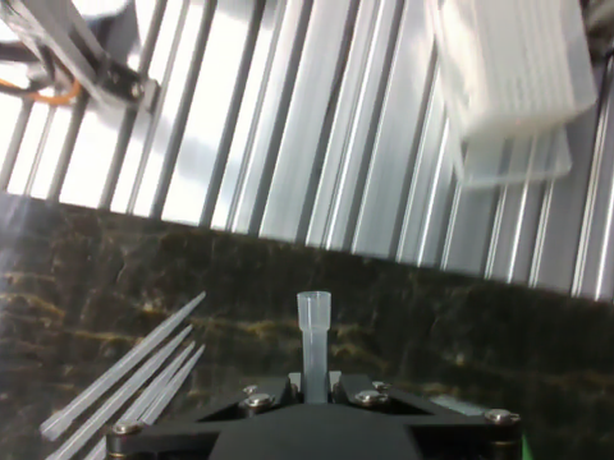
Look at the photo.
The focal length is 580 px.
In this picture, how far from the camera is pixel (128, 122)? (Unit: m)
Roughly 0.480 meters

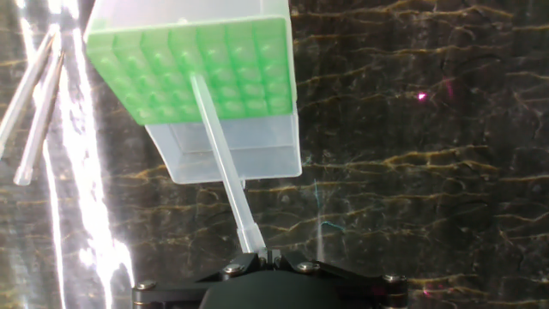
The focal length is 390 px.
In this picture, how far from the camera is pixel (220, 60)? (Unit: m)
Roughly 0.241 meters

